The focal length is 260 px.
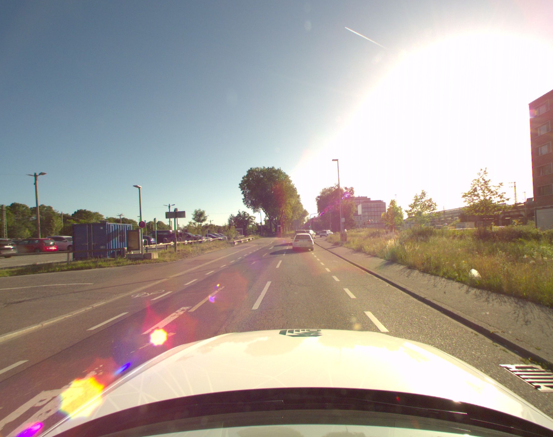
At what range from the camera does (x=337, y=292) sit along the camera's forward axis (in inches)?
251

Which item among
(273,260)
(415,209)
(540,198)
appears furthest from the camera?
(540,198)

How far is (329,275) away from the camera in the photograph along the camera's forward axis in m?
8.98

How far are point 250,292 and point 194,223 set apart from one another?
19.9 meters

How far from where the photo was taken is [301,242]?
67.2 ft

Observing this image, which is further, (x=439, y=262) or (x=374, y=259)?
(x=374, y=259)

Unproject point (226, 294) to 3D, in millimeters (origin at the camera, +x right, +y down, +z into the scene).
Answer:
(-1285, 1975, 6722)

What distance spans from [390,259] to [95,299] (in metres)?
11.6

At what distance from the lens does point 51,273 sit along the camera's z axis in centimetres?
1297

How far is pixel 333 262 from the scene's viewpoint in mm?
12852

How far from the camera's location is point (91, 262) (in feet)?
48.3

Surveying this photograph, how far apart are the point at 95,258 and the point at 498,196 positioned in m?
27.6

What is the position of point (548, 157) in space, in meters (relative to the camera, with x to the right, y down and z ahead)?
(39.84, -8.86, 34.91)

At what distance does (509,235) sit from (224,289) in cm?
1834

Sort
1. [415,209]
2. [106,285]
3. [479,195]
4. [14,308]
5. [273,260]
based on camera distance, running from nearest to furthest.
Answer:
[14,308] → [106,285] → [273,260] → [479,195] → [415,209]

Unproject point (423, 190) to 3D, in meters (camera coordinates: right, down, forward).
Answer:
(16.24, -3.09, 27.30)

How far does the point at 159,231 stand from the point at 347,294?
4596cm

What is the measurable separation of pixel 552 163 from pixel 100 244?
178 feet

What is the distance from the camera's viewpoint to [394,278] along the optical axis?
7775 millimetres

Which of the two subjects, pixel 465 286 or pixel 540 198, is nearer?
pixel 465 286

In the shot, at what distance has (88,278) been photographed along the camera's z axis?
36.4ft

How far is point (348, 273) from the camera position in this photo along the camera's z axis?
30.5 ft

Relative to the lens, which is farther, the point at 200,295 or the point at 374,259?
the point at 374,259
